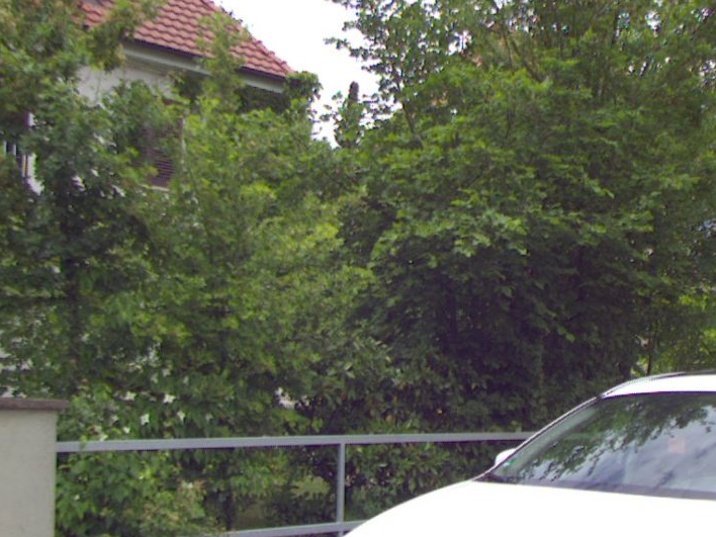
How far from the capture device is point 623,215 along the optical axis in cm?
816

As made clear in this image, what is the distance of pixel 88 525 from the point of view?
6.51 metres

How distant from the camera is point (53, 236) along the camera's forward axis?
6.92 metres

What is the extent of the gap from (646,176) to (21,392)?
5.34 meters

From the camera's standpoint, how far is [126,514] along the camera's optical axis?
21.5 feet

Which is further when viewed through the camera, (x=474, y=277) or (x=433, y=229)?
(x=474, y=277)

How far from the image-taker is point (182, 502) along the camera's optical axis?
6606mm

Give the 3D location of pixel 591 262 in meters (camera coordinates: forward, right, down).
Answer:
(9.55, 2.21, -0.05)

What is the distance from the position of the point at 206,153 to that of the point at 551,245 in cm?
321

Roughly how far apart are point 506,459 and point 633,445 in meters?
1.09

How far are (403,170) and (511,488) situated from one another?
4.75 meters

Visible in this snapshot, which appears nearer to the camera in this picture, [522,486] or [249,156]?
[522,486]

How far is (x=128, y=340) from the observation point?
7.22m

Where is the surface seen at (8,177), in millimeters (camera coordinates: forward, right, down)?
(7046, -2399, -590)

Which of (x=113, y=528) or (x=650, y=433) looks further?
(x=113, y=528)

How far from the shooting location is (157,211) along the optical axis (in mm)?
7228

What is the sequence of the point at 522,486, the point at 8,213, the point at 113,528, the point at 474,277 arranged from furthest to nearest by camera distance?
the point at 474,277, the point at 8,213, the point at 113,528, the point at 522,486

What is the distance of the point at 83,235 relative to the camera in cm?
702

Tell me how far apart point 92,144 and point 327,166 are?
271 centimetres

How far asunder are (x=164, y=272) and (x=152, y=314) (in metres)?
0.44

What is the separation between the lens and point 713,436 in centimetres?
536

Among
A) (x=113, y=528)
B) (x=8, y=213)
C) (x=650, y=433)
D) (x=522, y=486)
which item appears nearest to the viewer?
(x=522, y=486)

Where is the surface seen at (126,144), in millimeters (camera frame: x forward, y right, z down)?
(7260, -1636, -833)
